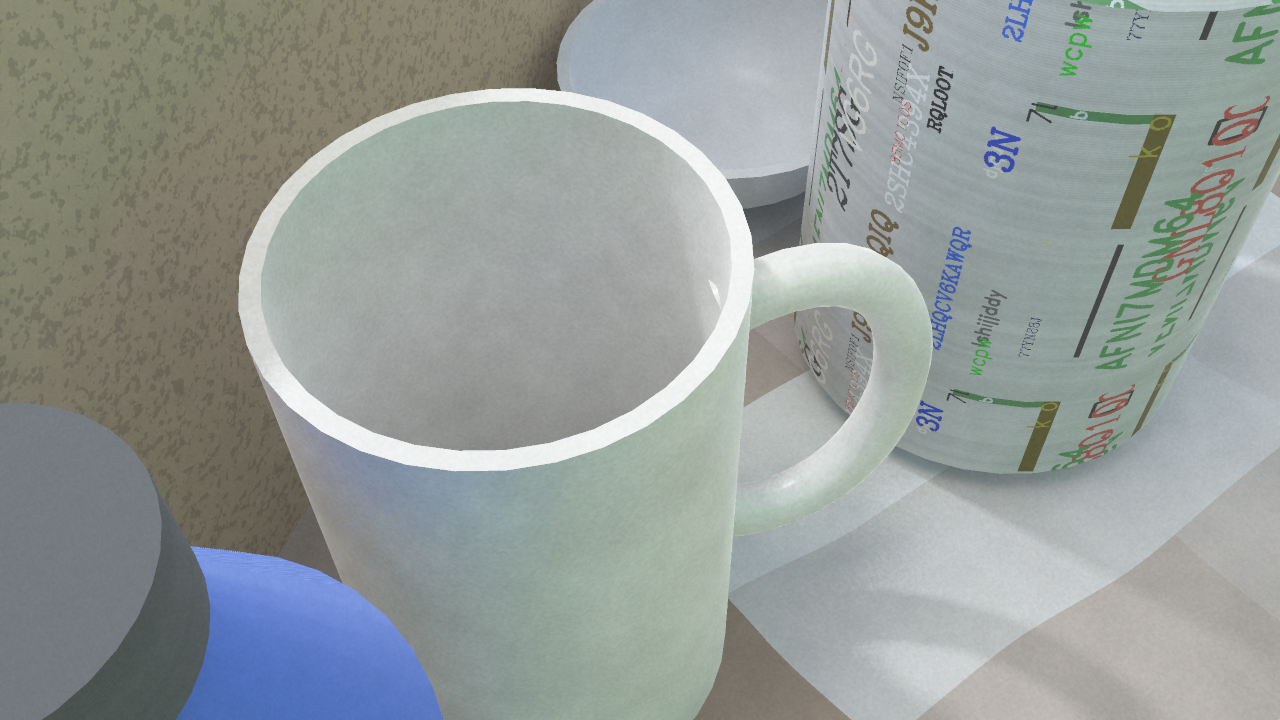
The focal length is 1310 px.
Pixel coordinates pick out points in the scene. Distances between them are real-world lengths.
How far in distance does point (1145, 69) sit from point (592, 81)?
0.581 feet

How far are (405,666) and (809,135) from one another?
24.0cm

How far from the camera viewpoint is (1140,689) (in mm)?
256

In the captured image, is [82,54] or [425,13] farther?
[425,13]

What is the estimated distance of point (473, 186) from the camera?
213mm

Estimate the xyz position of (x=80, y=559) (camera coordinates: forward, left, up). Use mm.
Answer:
(94, 40, -14)

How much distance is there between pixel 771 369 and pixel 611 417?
58 millimetres

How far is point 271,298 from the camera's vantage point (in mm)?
184

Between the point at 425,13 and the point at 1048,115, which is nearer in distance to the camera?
the point at 1048,115

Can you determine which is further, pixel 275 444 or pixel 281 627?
pixel 275 444

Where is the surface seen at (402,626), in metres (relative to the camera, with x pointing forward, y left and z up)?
(0.202, 0.037, -0.041)

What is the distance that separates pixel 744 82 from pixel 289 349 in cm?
20.2

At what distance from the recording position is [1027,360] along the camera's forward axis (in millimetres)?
250

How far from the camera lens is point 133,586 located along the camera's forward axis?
0.09 m

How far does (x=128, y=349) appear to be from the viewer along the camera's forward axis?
0.21 metres

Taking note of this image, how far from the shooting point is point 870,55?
22.3 centimetres

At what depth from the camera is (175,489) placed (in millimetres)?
233
